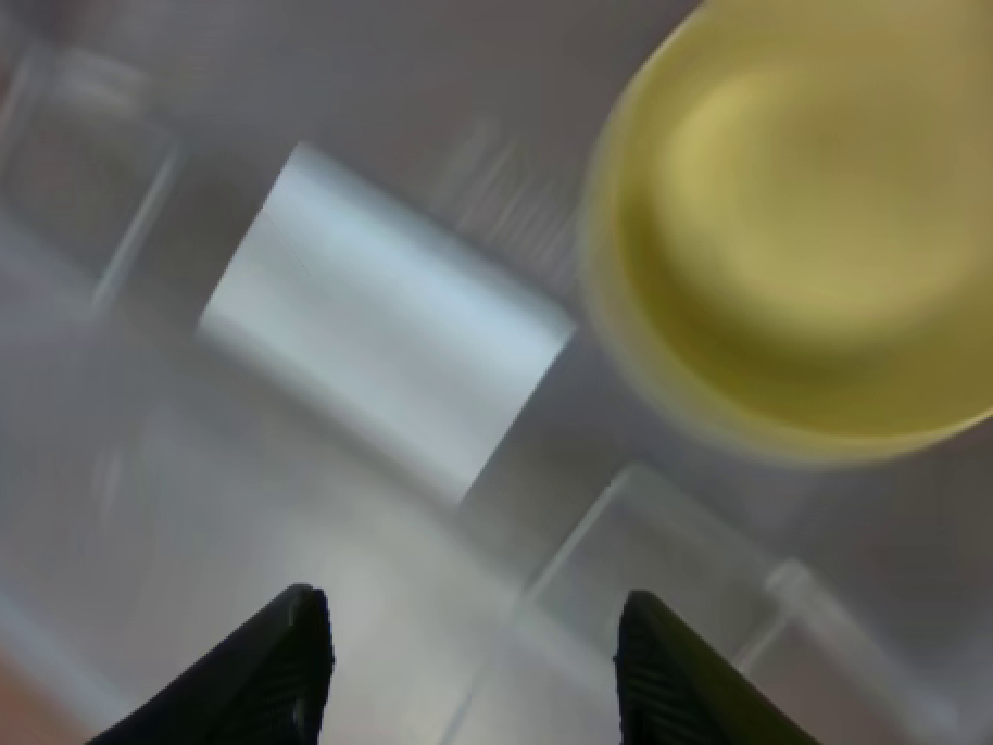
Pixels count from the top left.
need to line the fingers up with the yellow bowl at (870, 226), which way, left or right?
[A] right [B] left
[A]

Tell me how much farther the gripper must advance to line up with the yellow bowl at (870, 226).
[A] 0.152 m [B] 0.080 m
[A]

